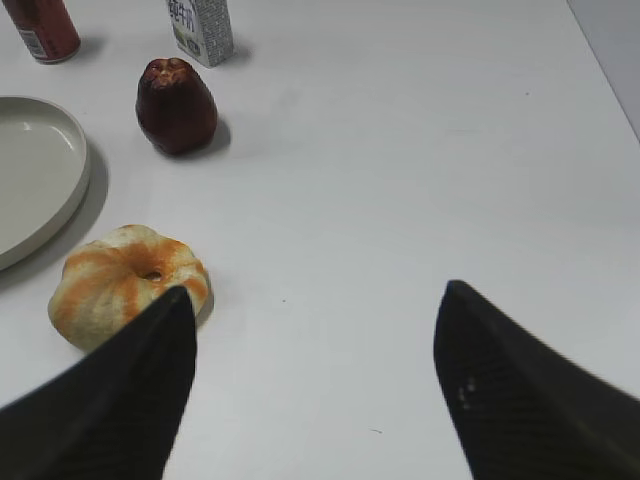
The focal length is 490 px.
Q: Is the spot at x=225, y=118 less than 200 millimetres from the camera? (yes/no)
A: No.
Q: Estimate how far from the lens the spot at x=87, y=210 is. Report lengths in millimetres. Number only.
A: 423
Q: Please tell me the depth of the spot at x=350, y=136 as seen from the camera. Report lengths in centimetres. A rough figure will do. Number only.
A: 47
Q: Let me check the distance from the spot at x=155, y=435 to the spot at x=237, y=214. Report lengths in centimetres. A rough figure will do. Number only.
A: 33
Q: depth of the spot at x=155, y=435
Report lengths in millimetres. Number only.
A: 95
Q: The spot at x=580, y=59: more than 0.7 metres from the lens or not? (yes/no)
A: No.
